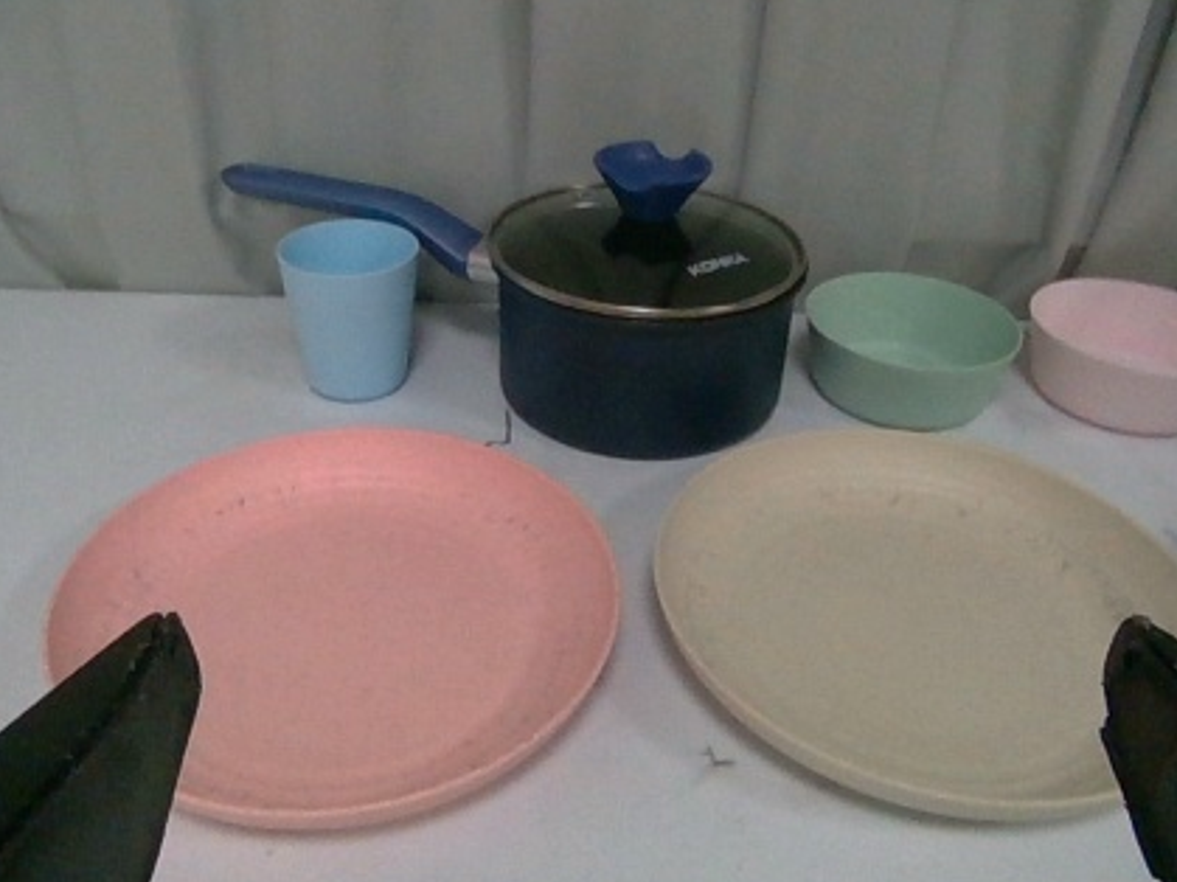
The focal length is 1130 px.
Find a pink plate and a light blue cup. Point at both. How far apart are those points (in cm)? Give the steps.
Pink plate: at (397, 599), depth ≈ 48.3 cm
Light blue cup: at (346, 268), depth ≈ 63.6 cm
Difference in the image plane ≈ 16.6 cm
Depth difference = 63.6 - 48.3 = 15.3 cm
Straight-line distance = √(difference in the image plane² + depth difference²) = √(16.6² + 15.3²) = 22.6 cm
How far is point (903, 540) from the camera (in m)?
0.51
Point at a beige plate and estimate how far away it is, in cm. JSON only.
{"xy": [897, 599], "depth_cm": 48.0}
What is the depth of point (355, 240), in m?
0.63
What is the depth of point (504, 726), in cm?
41.8
